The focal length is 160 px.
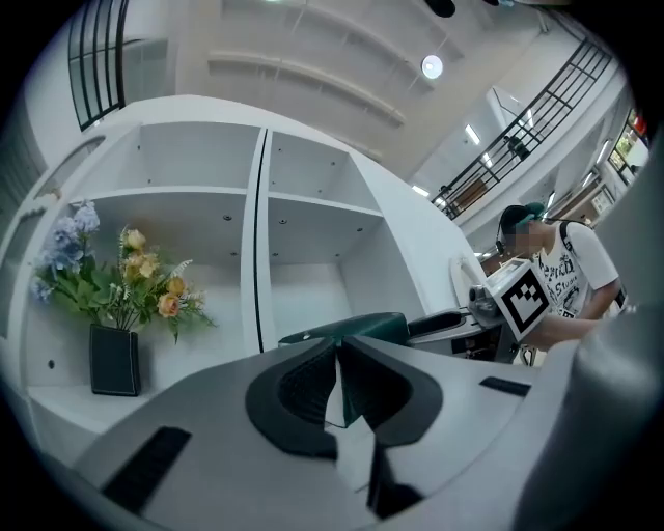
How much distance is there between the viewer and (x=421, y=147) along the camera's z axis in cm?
362.3

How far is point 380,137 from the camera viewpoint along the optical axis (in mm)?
3816

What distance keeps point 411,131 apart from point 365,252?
5.223 metres

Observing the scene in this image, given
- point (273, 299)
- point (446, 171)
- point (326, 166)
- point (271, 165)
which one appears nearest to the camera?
point (273, 299)

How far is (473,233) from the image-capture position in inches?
111.00

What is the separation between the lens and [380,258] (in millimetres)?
372

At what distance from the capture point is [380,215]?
1.150 ft

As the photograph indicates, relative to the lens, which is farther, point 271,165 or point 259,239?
point 271,165

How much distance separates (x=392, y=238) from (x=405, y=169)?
5407 mm

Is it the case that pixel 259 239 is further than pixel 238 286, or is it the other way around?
pixel 238 286

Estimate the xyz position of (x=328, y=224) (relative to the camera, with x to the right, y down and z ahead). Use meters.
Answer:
(-0.012, -0.085, 0.339)

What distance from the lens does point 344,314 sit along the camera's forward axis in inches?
18.48

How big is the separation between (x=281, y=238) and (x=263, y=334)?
0.779 feet

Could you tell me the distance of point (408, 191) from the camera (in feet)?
4.585

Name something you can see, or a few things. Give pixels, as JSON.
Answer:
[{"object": "pack", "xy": [353, 327]}]

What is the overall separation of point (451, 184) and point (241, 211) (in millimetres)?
4753

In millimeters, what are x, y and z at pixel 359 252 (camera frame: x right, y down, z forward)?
(74, -30, 446)

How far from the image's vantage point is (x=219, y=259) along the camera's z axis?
349 mm
